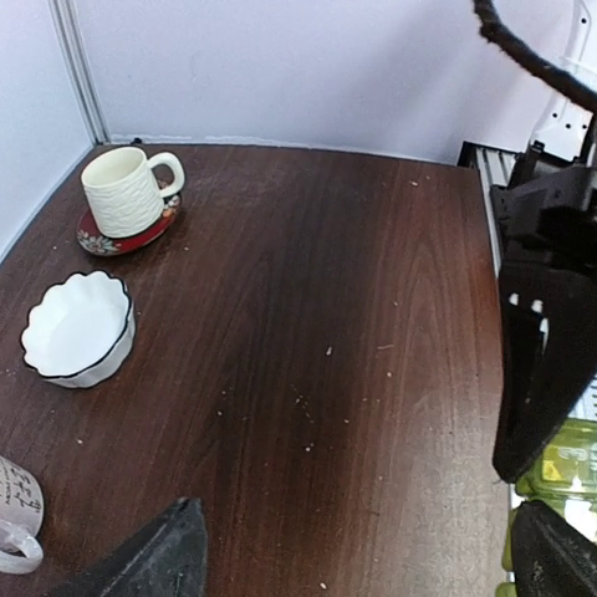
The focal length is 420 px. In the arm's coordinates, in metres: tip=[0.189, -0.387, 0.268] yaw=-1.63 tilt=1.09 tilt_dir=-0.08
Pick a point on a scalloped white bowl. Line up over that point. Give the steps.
Scalloped white bowl: at (77, 338)
Where the gripper would land: (350, 573)
Gap right in the image: about -0.309 m
Gap up in the image: about 0.205 m
Image right, in the arm's axes = (cos(yaw), sin(yaw)) = (cos(-1.63), sin(-1.63)) = (-0.059, -0.998)
Image up, in the arm's axes = (-sin(yaw), cos(yaw)) = (0.998, -0.059)
Move = gap right * image right + gap up * image up = -0.309 * (-0.059, -0.998) + 0.205 * (0.998, -0.059) = (0.223, 0.296) m
New position = tip + move = (0.189, -0.387) + (0.223, 0.296) = (0.412, -0.091) m
Distance to move = sqrt(0.223^2 + 0.296^2) = 0.371 m
Lined up already (within 0.02 m)? 0.371 >= 0.02, so no
